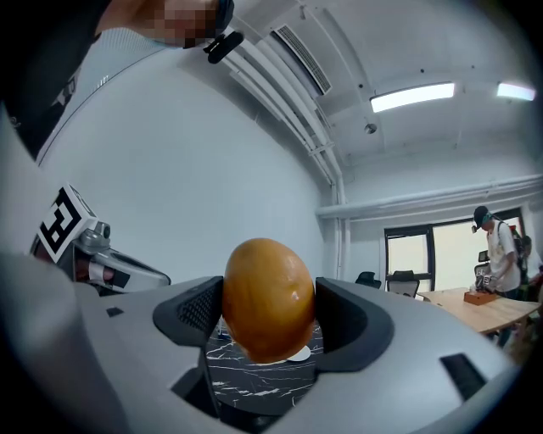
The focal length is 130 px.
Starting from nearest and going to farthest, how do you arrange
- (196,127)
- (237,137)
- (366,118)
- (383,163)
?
(196,127) → (237,137) → (366,118) → (383,163)

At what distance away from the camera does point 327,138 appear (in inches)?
68.74

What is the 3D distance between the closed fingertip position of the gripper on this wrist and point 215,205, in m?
0.98

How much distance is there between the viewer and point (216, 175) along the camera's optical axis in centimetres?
100.2

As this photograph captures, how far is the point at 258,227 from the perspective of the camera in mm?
1275

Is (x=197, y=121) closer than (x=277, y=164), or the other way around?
(x=197, y=121)

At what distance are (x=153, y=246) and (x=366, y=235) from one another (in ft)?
9.40

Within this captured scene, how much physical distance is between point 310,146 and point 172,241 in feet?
6.73

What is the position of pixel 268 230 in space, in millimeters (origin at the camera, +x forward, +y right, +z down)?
(1377, -29, 167)

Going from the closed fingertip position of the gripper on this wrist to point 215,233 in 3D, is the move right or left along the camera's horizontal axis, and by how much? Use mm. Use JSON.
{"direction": "left", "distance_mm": 425}

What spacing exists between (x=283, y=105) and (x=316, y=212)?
178.9 centimetres

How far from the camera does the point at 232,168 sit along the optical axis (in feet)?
3.66

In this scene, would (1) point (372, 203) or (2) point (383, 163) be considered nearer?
(1) point (372, 203)

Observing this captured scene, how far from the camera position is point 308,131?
1775mm

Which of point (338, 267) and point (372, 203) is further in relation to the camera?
point (338, 267)

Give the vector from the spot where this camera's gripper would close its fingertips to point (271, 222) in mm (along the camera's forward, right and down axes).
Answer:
(1310, 6, 24)

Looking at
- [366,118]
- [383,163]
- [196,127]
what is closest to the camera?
[196,127]

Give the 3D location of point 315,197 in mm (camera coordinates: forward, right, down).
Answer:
(2415, 861, -363)

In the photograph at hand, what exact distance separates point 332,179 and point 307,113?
1.45 m

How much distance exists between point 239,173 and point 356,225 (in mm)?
2278

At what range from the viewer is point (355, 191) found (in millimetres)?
2224

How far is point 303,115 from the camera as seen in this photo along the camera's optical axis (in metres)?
1.39

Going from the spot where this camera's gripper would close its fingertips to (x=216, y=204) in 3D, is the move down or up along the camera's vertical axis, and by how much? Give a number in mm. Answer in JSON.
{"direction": "up", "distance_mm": 141}

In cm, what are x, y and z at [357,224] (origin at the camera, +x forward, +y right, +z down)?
(219.2, 166.4, 16.6)

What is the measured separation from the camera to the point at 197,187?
87.4 centimetres

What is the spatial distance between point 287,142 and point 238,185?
1309 mm

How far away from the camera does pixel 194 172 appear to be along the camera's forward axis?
86.5 centimetres
